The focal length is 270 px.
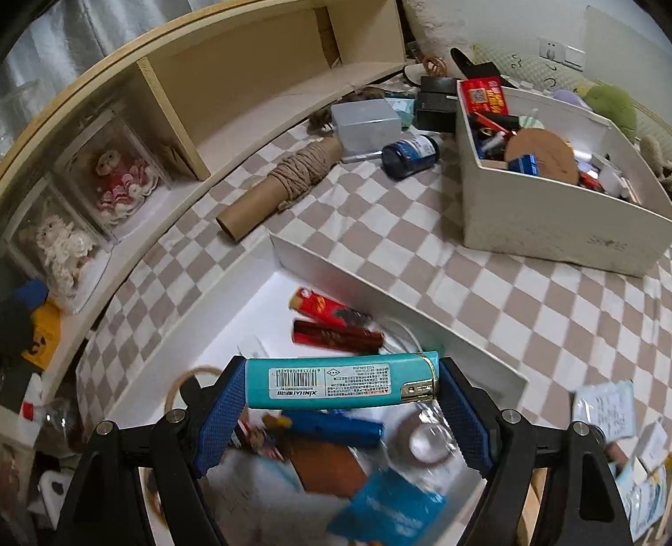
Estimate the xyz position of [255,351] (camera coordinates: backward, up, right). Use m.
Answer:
(-0.225, -0.068, -0.071)

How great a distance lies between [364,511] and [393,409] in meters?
0.086

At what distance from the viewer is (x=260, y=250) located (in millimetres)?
269

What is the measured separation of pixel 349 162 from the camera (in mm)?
393

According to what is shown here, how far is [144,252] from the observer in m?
0.363

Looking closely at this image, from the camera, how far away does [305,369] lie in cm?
10.4

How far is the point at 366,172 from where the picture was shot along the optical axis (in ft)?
1.231

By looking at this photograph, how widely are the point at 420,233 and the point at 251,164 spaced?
312mm

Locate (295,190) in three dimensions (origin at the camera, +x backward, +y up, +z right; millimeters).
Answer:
(-345, 108, -52)

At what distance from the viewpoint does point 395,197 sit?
34.2 centimetres

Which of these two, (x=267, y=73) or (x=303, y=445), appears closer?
(x=303, y=445)

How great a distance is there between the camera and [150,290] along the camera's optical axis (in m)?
0.319

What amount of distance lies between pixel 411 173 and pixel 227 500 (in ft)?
1.404

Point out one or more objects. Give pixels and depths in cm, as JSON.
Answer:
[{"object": "white tray", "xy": [327, 267], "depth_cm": 24.3}, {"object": "teal plastic lighter", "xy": [341, 381], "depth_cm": 10.2}]

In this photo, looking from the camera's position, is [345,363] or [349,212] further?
[349,212]

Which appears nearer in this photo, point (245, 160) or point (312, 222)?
point (312, 222)

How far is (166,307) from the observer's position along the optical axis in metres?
0.295

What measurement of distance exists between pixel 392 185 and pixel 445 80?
371 mm
